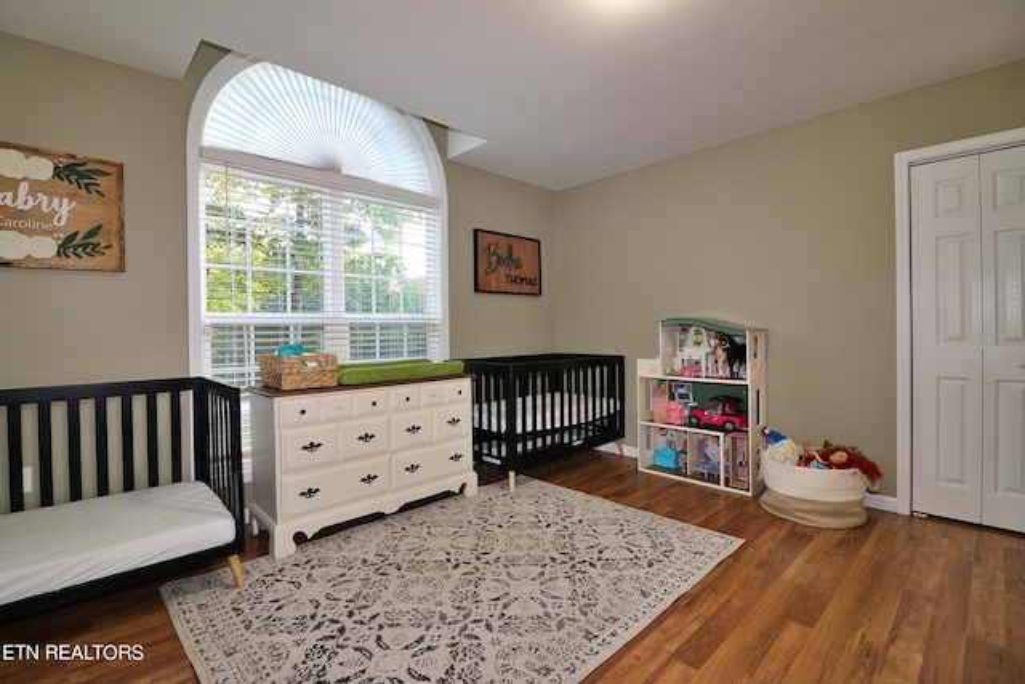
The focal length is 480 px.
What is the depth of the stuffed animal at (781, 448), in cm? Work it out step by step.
Endpoints: (762, 437), (801, 452)
Physical span ≈ 23.7 cm
Span in the image = sqrt((801 - 762)^2 + (452 - 437)^2) = 42 px
Depth = focal length * physical span / span in the image = 480 * 23.7 / 42 = 270.9 cm
